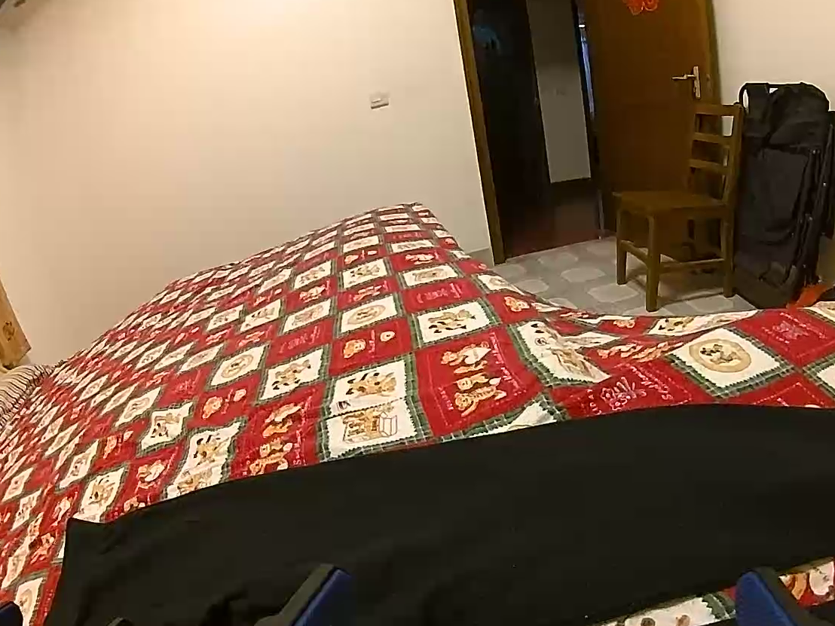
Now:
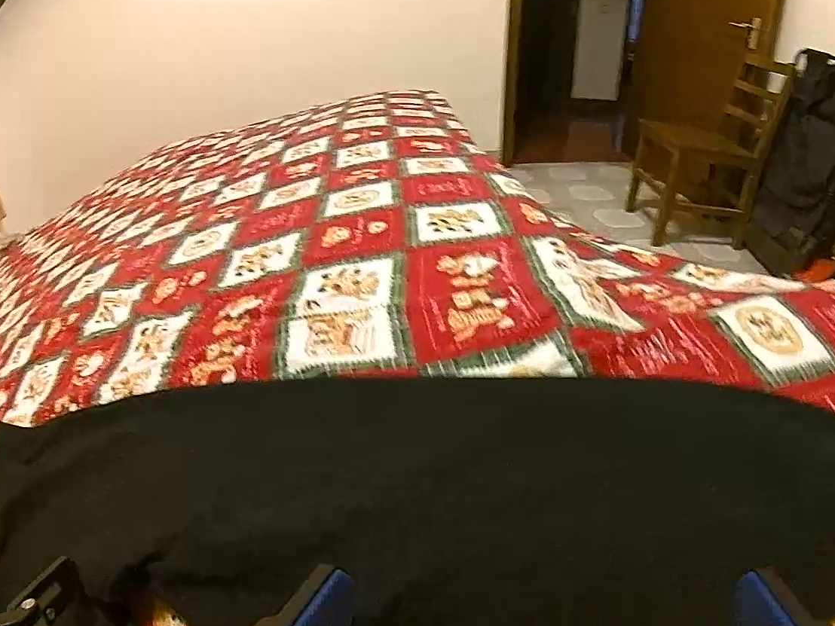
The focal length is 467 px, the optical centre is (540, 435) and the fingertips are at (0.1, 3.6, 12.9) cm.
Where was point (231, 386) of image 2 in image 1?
[283, 471]
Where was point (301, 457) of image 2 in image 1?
[348, 515]
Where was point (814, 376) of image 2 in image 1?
[763, 383]
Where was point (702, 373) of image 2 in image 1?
[659, 401]
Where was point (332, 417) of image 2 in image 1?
[371, 483]
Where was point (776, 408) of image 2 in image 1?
[727, 415]
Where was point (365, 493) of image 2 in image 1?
[401, 530]
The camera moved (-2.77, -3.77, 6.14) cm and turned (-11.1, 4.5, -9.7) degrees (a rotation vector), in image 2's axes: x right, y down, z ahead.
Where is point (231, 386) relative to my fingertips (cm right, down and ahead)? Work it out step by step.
Same point in image 1: (283, 471)
Lens distortion: too large to triangulate
Depth by eye ≈ 25.2 cm
Right of the camera ≈ -20.0 cm
Down from the camera ≈ -3.2 cm
From the fingertips = (right, down, depth) − fingertips = (-20.0, -3.2, 25.2) − (0.1, 3.6, 12.9) = (-20.1, -6.8, 12.3) cm
If I closed now, would that point be between the fingertips? no
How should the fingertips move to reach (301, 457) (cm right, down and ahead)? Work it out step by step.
Same point in image 1: (348, 515)
Lens distortion: significant, but it mostly cancels in the depth
With the camera's turn undone = (348, 515) rotated by (11.1, -4.5, 9.7) degrees = (302, 388)
Shift in y = 388 − 457 = -69 px
Pixels from centre = 388 − 435 = -47 px
Depth = (focal length × move down − pixels from centre × move ahead) ÷ shift = (467 × (-3.77) − (-47) × 6.14) ÷ (-69) = (-1760.59 − (-288.58)) ÷ (-69) = -1472.01 ÷ (-69) = 21.3 cm
Right of the camera ≈ -12.1 cm
Down from the camera ≈ 1.1 cm
From the fingertips = (right, down, depth) − fingertips = (-12.1, 1.1, 21.3) − (0.1, 3.6, 12.9) = (-12.2, -2.5, 8.4) cm
If I closed now, would that point be between the fingertips? no
